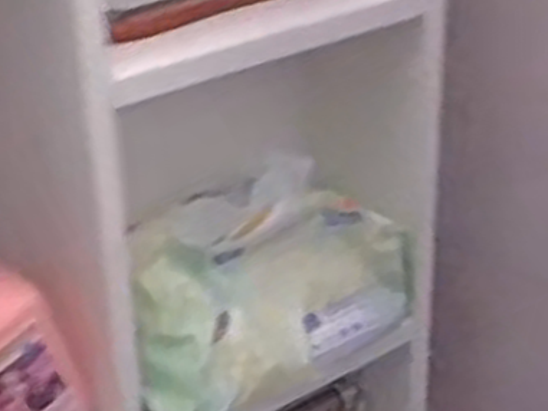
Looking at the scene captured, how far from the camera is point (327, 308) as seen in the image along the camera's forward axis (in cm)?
68.9

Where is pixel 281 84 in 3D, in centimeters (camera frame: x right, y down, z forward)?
(0.3, -8.0, 74.1)

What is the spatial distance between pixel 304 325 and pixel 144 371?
0.381 ft

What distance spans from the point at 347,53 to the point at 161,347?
228mm

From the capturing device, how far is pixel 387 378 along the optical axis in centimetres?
79.2

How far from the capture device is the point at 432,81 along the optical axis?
0.695 m

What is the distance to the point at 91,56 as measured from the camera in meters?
0.517

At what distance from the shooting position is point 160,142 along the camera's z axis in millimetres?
778

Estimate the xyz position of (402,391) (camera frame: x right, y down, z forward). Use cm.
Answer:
(9.1, 13.4, 79.0)

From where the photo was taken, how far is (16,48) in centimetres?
55.6

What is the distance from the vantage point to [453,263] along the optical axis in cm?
84.8

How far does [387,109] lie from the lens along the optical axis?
2.355 feet

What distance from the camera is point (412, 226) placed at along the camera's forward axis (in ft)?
2.396

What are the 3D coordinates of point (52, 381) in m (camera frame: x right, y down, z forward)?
(-0.120, 0.095, 0.576)
